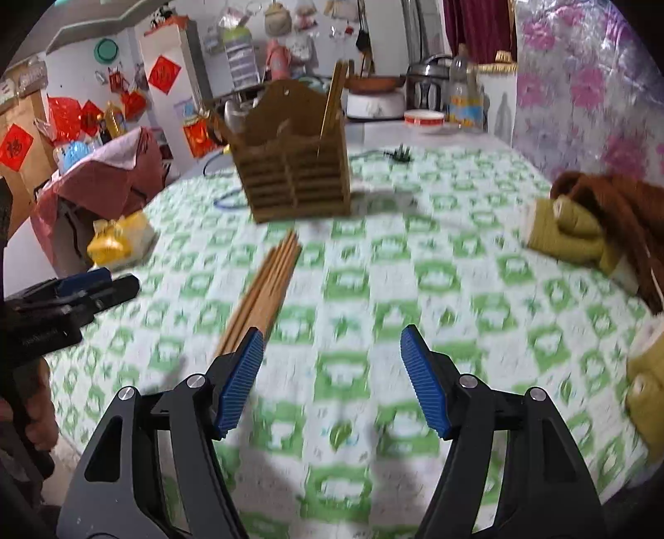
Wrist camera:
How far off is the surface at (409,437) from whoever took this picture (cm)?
Looks like 14.0 centimetres.
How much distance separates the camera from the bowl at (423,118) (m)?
That's 0.582 metres.
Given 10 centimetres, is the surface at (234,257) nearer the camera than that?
no
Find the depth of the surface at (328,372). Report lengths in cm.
18.9 centimetres from the camera.
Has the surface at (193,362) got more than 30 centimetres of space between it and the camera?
no
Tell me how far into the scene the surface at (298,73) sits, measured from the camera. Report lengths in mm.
Looks like 1715 millimetres.
